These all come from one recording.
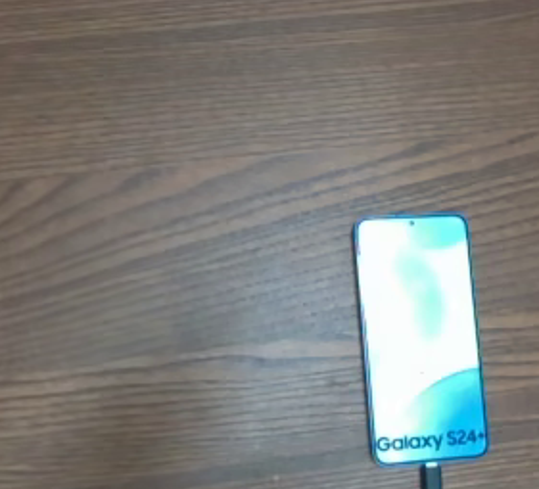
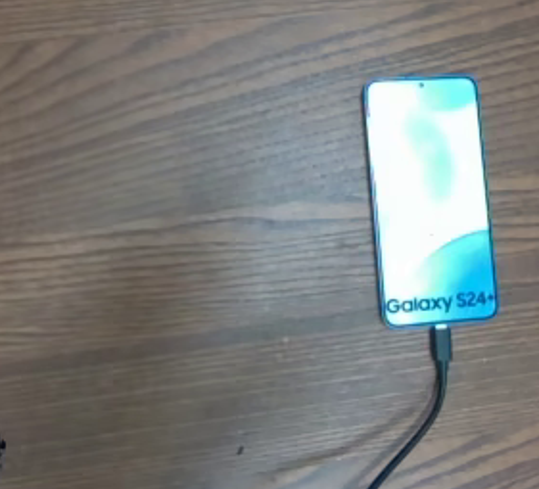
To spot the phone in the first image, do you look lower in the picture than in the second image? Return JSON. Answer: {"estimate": "yes"}
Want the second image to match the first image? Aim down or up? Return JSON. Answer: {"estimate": "up"}
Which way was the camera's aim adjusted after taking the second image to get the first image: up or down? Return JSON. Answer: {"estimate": "up"}
